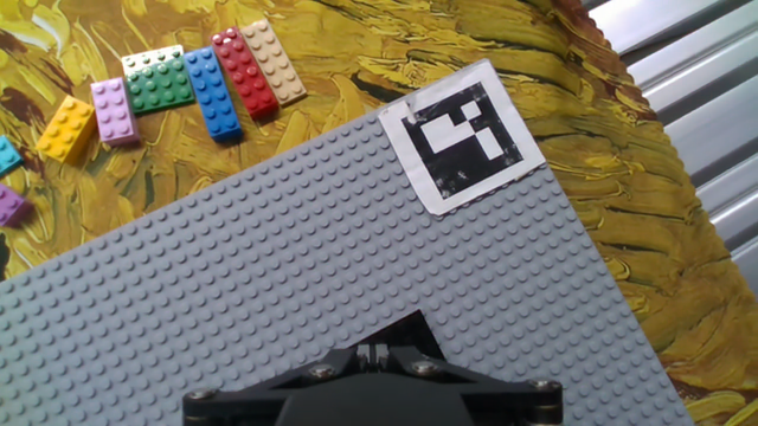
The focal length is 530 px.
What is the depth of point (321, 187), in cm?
27.8
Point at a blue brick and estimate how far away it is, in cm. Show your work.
Position in the image: (206, 77)
Edges: (197, 50), (228, 140)
Span in pixels = √((228 - 197)² + (140 - 50)²) = 95 px
Real span ≈ 5.0 cm
Depth = focal length · real span / span in pixels = 530 · 5.0 / 95 = 27.9 cm
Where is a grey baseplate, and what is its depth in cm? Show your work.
Position in the image: (249, 279)
Edges: (34, 269), (605, 268)
Span in pixels = √((605 - 34)² + (269 - 268)²) = 571 px
Real span ≈ 28.7 cm
Depth = focal length · real span / span in pixels = 530 · 28.7 / 571 = 26.6 cm
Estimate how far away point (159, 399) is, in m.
0.255
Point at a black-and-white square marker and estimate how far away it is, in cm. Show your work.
Position in the image: (464, 146)
Edges: (404, 166), (515, 111)
Span in pixels = √((515 - 404)² + (166 - 111)²) = 124 px
Real span ≈ 6.9 cm
Depth = focal length · real span / span in pixels = 530 · 6.9 / 124 = 29.5 cm
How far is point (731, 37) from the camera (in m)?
0.314
